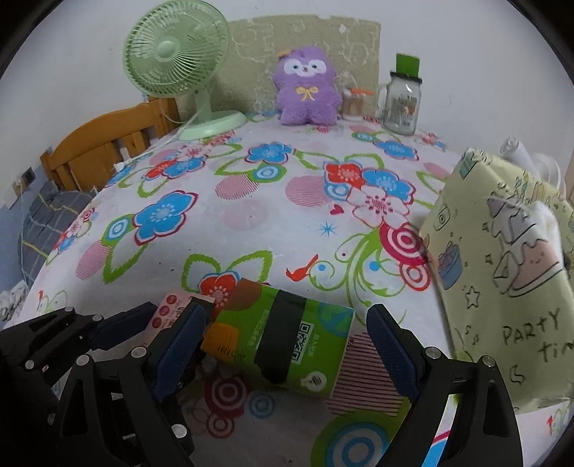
Q: What is the distance between the camera and pixel 119,115, in millimeters? Just the number.
A: 468
Q: What's the depth of pixel 381,149 in this frame, in millimeters? Just the number.
A: 324
Q: What's the camera's distance to pixel 255,393, in millimeters? Just the number.
A: 108
